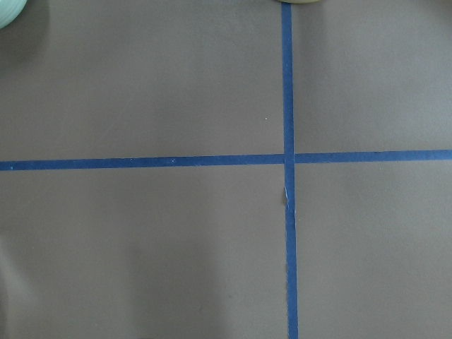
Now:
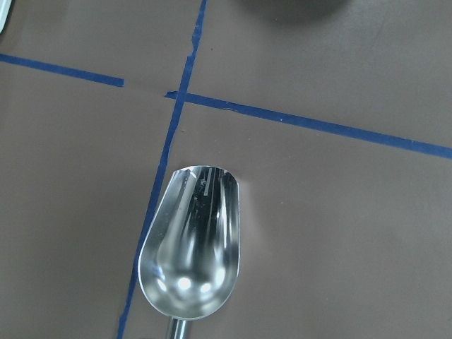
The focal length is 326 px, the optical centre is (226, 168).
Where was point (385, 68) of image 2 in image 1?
[91, 97]
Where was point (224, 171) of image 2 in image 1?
out of view
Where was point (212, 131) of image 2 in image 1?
out of view
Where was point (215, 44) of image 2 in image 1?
out of view
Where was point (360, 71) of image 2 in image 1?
[71, 105]
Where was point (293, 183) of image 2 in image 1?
[38, 225]
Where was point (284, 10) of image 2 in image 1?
out of view
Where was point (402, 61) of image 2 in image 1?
[104, 87]
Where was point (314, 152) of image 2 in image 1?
[50, 191]
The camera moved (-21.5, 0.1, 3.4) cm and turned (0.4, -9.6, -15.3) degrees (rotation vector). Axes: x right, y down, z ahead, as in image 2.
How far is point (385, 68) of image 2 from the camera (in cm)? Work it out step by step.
Same point in image 1: (91, 97)
Lens distortion: small
Corrected for the turn = (91, 97) rotated by (-0.4, 9.6, 15.3) degrees = (173, 78)
Shift in x = 173 − 385 = -212 px
Pixels from centre = 173 − 226 = -53 px
Depth = (focal length × move right − pixels from centre × move ahead) / shift = (326 × (-21.5) − (-53) × 3.4) / (-212) = (-7009 − (-180.2)) / (-212) = -6828.8 / (-212) = 32.2 cm
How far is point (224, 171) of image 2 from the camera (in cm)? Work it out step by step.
Same point in image 1: out of view, so can't triangulate
Estimated depth ≈ 34.6 cm
